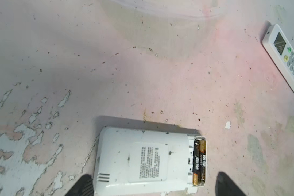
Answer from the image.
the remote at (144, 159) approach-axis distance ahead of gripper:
6.0 centimeters
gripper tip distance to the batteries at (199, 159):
13.3 centimeters
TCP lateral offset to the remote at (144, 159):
Left 0.6 centimeters
